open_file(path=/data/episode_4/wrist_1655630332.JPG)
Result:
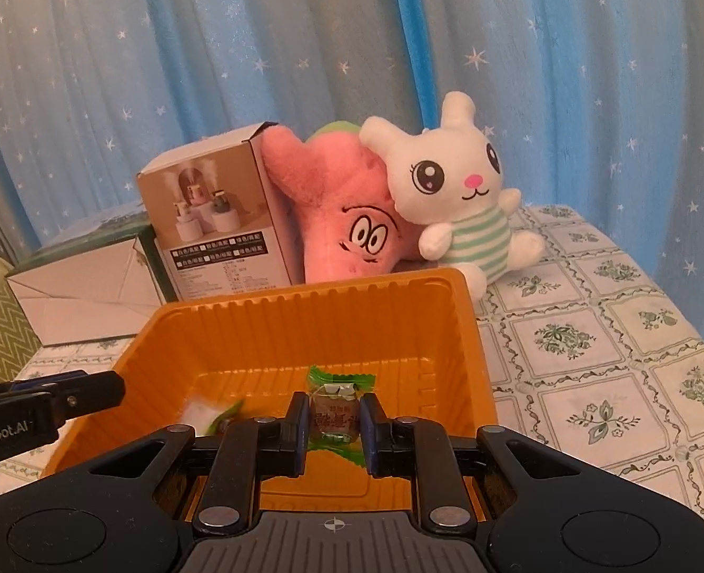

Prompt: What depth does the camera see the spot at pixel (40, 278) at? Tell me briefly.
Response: Maybe 39.5 centimeters.

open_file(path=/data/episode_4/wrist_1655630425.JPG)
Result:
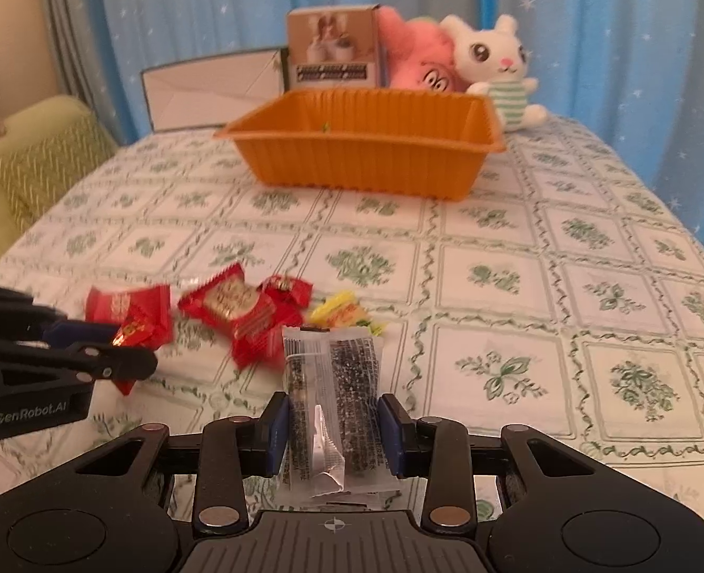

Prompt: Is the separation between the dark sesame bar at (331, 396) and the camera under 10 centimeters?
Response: No

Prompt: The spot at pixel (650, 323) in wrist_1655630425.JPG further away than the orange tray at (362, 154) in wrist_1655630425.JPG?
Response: No

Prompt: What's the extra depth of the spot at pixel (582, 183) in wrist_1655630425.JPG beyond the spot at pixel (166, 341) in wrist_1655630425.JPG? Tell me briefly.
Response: Looks like 15.9 centimeters.

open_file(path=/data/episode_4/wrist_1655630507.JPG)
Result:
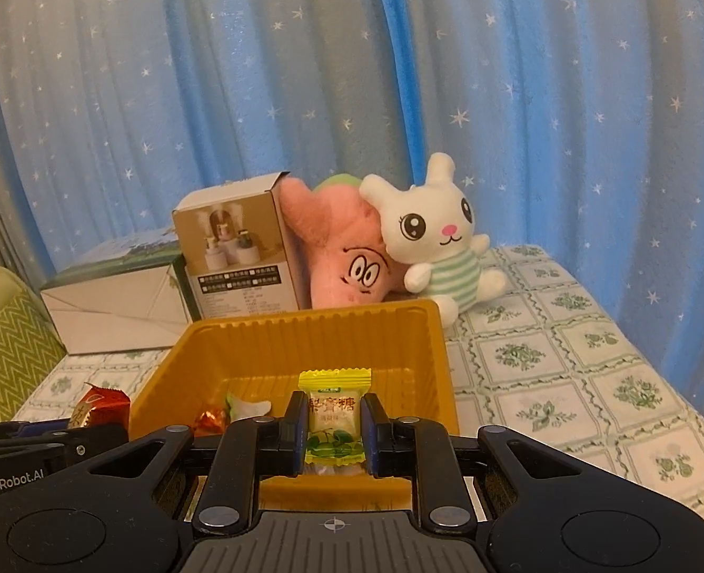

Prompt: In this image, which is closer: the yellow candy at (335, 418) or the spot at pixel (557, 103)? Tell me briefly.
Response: The yellow candy at (335, 418), I think.

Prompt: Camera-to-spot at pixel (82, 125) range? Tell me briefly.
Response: 78.6 centimeters or so.

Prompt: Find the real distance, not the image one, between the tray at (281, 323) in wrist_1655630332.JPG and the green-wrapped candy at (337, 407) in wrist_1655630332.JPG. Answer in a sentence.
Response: The distance is about 19.7 centimeters.

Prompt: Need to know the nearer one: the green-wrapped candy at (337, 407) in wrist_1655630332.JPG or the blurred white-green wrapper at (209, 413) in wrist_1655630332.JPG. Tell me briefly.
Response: The green-wrapped candy, I think.

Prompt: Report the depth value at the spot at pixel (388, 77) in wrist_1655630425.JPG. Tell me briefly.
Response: Somewhere near 55.5 centimeters.

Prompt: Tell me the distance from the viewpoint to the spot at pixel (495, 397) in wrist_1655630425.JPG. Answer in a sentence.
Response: It's roughly 20.0 centimeters from the lens.

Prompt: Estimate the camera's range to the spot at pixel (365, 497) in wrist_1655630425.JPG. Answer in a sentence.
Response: It's about 12.6 centimeters away.

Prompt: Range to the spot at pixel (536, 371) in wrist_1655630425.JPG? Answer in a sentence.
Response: The camera is 21.0 centimeters from the spot at pixel (536, 371) in wrist_1655630425.JPG.

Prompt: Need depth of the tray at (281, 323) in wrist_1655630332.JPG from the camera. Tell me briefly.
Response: Maybe 31.9 centimeters.

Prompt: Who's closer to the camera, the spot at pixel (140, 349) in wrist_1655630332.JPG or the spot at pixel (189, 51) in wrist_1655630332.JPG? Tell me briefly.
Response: Going with the spot at pixel (140, 349) in wrist_1655630332.JPG.

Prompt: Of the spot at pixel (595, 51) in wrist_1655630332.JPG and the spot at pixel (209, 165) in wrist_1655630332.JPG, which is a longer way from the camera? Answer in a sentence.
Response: It's the spot at pixel (595, 51) in wrist_1655630332.JPG.

